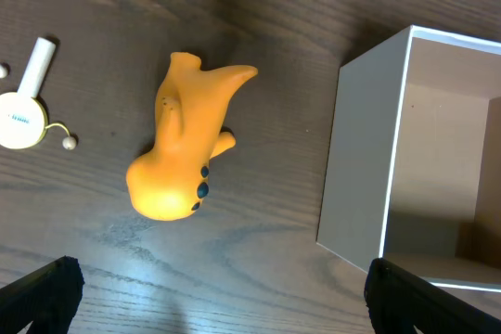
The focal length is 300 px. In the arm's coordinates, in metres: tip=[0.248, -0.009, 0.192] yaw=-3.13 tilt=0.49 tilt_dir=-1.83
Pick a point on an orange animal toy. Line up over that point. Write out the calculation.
Orange animal toy: at (168, 172)
Spot straight below the gripper: (191, 211)
Gap right in the picture ≈ -0.020 m
Gap up in the picture ≈ 0.031 m
Picture right, in the arm's axes = (cos(yaw), sin(yaw)) = (cos(-3.13), sin(-3.13)) = (-1.000, -0.012)
Picture up, in the arm's axes = (-sin(yaw), cos(yaw)) = (0.012, -1.000)
Move = gap right * picture right + gap up * picture up = -0.020 * (-1.000, -0.012) + 0.031 * (0.012, -1.000) = (0.020, -0.031) m
Target = tip + move = (0.248, -0.009) + (0.020, -0.031) = (0.268, -0.040) m
Length of the move = sqrt(0.020^2 + (-0.031)^2) = 0.037 m
Lined up before moving (within 0.02 m)? 0.037 >= 0.02, so no
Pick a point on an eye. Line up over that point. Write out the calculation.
Eye: at (203, 188)
Spot straight below the gripper: (191, 211)
Gap right in the picture ≈ 0.009 m
Gap up in the picture ≈ 0.018 m
Picture right, in the arm's axes = (cos(yaw), sin(yaw)) = (cos(-3.13), sin(-3.13)) = (-1.000, -0.012)
Picture up, in the arm's axes = (-sin(yaw), cos(yaw)) = (0.012, -1.000)
Move = gap right * picture right + gap up * picture up = 0.009 * (-1.000, -0.012) + 0.018 * (0.012, -1.000) = (-0.009, -0.018) m
Target = tip + move = (0.248, -0.009) + (-0.009, -0.018) = (0.239, -0.027) m
Length of the move = sqrt((-0.009)^2 + (-0.018)^2) = 0.02012 m
Lined up before moving (within 0.02 m)? 0.02012 >= 0.02, so no
